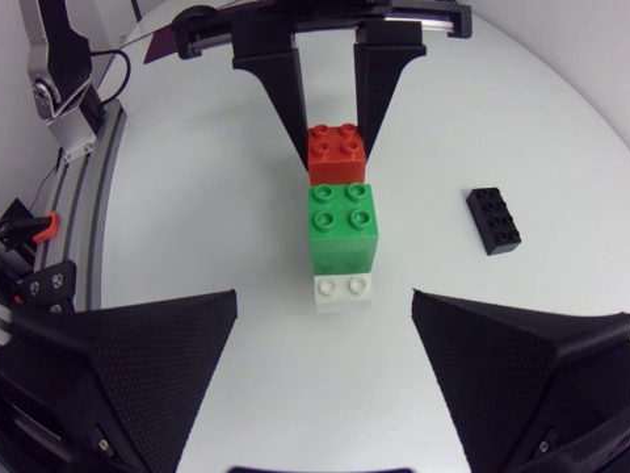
Question: Guess how far the white brick at pixel column 345, row 289 is from the lens.
Answer: Looks like 15.8 cm.

Question: What is the depth value of point column 188, row 124?
Answer: Estimated at 34.7 cm.

Question: What distance is point column 197, row 393 from the camera at?
Answer: Estimated at 7.8 cm.

Question: Of the two, point column 146, row 24 and point column 176, row 318, which is closest to the camera?
Answer: Closer: point column 176, row 318

